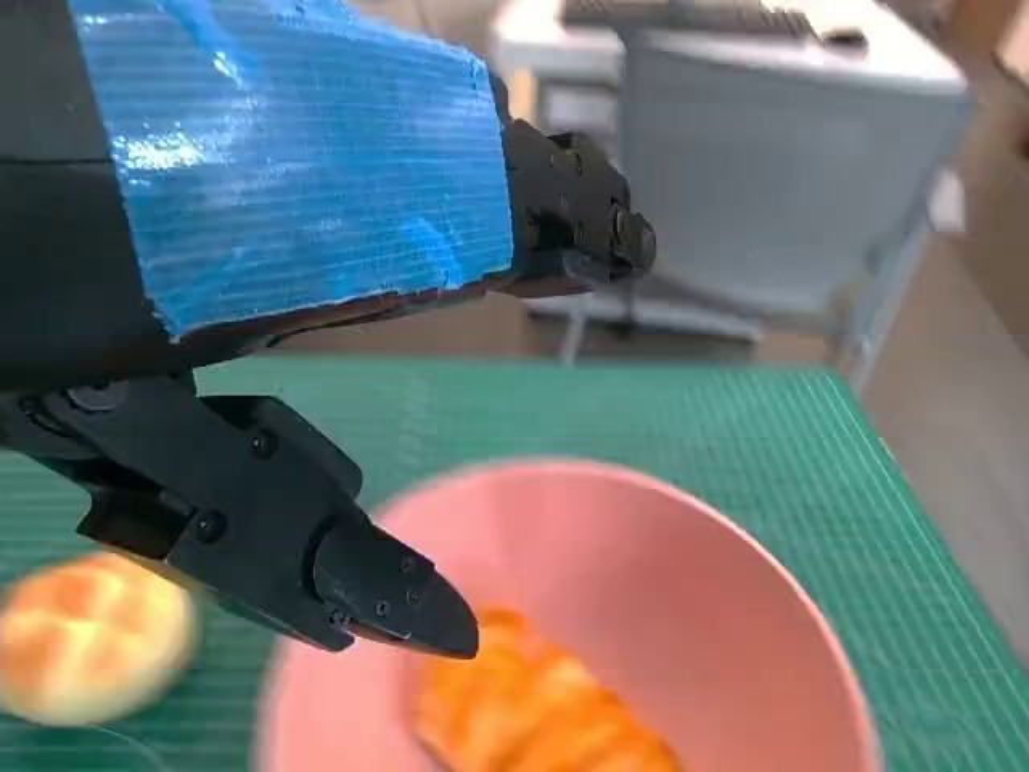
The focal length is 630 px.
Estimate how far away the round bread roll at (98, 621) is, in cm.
27.4
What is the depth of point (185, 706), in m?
0.29
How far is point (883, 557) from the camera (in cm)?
37.3
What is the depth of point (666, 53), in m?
0.88
